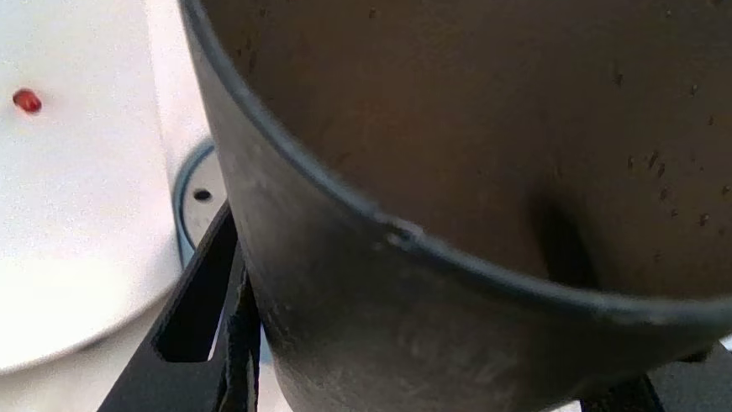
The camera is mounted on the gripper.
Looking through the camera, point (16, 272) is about 8.0 inches away.
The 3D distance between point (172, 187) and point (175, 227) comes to 0.8 inches.
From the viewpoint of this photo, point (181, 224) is 9.6 inches away.
